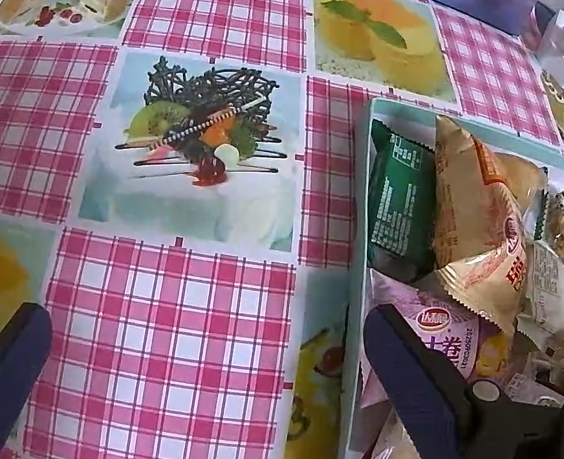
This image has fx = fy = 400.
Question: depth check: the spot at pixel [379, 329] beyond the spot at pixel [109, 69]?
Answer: no

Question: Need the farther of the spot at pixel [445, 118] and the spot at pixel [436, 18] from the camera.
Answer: the spot at pixel [436, 18]

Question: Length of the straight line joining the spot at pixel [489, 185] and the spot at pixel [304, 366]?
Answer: 126 millimeters

